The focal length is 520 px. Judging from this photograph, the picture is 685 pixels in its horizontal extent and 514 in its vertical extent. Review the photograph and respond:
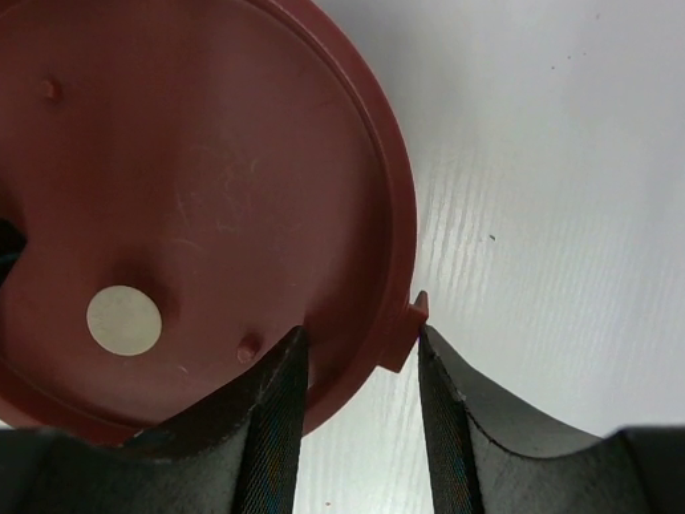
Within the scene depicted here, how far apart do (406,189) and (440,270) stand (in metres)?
0.105

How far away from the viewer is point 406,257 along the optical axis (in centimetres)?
13.8

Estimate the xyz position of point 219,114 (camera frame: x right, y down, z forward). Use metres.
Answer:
(-0.032, -0.037, 0.138)

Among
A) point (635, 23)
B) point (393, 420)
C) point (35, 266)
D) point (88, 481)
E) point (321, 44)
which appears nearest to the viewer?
point (88, 481)

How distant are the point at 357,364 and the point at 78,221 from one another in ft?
0.285

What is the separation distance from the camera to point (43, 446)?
3.5 centimetres

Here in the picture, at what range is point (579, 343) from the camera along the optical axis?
0.781 feet

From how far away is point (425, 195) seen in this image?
22.6 centimetres

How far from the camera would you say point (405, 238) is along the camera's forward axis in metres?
0.136

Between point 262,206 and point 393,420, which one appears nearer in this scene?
point 262,206

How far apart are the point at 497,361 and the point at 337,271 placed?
0.430ft

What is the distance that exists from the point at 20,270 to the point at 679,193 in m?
0.250

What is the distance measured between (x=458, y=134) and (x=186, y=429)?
176 millimetres

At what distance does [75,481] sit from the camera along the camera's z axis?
0.039 meters

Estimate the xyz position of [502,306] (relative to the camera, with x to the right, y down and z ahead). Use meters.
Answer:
(0.074, 0.023, 0.236)

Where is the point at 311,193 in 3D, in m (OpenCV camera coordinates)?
(-0.008, -0.017, 0.141)

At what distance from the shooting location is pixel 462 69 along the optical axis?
0.697ft

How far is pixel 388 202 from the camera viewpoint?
0.138m

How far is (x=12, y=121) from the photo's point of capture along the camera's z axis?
0.463ft

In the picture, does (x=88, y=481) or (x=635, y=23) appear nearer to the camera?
(x=88, y=481)

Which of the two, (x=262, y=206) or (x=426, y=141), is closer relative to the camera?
(x=262, y=206)

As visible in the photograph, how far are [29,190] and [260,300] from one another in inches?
2.73

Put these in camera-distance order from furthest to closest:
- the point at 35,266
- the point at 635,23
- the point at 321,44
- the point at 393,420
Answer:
the point at 393,420
the point at 635,23
the point at 35,266
the point at 321,44
